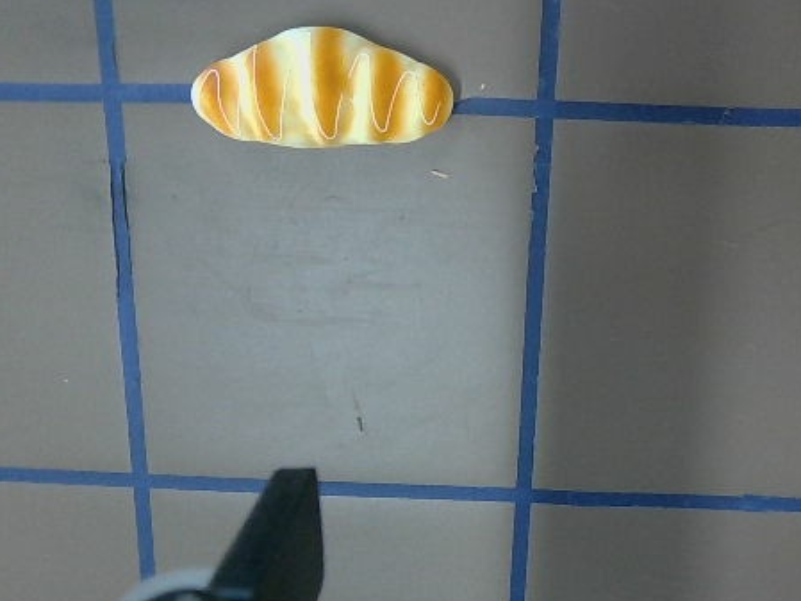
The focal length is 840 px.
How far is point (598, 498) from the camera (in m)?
0.521
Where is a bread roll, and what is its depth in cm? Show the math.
Position in the image: (323, 88)
Opposite edges: (191, 87), (452, 87)
Apparent span = 452 - 191 = 261 px
Physical span: about 13.5 cm
Distance from the camera = focal length * physical span / apparent span = 840 * 13.5 / 261 = 43.4 cm
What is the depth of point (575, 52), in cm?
44.9
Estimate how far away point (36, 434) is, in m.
0.512
